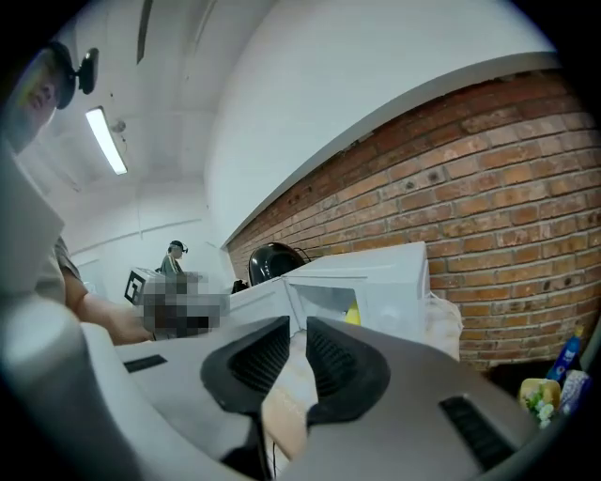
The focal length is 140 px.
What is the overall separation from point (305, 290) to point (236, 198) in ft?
3.555

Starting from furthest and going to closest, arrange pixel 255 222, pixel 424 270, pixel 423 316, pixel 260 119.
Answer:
pixel 255 222 → pixel 260 119 → pixel 424 270 → pixel 423 316

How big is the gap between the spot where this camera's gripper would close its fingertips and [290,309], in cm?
46.1

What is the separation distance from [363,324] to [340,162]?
0.614 m

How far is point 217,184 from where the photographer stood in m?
1.699

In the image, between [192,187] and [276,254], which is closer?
[276,254]

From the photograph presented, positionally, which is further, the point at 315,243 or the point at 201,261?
the point at 201,261

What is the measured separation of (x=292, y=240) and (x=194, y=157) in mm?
2629

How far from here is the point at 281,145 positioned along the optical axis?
61.8 cm

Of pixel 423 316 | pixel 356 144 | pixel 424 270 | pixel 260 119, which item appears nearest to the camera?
pixel 423 316

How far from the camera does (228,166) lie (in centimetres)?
123.3

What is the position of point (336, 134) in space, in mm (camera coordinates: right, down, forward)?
(123, -367, 407)

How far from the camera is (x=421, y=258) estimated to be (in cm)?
25.9

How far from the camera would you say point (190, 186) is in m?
2.485

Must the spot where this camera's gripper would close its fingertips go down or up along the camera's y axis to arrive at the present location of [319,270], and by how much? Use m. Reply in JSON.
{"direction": "down", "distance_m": 0.034}

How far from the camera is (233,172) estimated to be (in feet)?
3.825

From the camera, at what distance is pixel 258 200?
2.964 ft

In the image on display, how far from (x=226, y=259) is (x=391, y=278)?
120.73 inches

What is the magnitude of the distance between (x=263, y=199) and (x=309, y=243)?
0.400 meters

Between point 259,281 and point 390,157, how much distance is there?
714mm

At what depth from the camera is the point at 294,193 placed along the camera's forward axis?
0.835 meters

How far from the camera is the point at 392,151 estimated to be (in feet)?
1.312

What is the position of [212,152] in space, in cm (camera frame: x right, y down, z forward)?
(-127.9, -131.5, 167.0)

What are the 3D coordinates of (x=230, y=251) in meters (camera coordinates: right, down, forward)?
(-1.318, 0.159, 2.513)

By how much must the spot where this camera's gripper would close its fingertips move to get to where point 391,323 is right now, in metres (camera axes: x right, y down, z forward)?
(0.177, 0.098, 0.112)

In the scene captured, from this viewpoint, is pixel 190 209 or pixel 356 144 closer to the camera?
pixel 356 144

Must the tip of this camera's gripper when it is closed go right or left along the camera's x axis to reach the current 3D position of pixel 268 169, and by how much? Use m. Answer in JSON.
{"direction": "left", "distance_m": 0.178}
